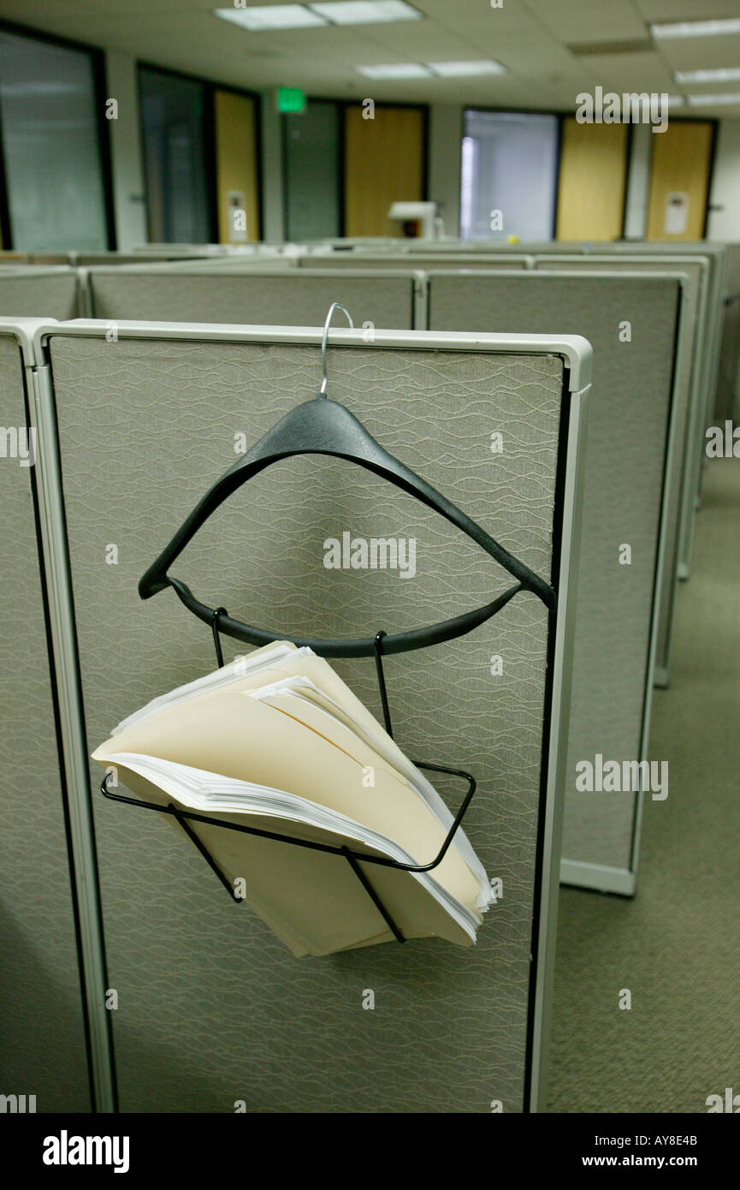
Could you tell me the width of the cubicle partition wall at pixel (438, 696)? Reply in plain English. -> It's about 0.55 meters across.
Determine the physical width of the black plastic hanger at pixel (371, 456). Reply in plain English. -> Roughly 0.36 meters.
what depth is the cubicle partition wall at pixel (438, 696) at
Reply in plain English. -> Close to 1.55 meters.
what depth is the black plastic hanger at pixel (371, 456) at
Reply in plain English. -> Estimated at 1.40 meters.
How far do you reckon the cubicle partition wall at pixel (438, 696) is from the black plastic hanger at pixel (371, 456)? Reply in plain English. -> Around 0.30 meters.
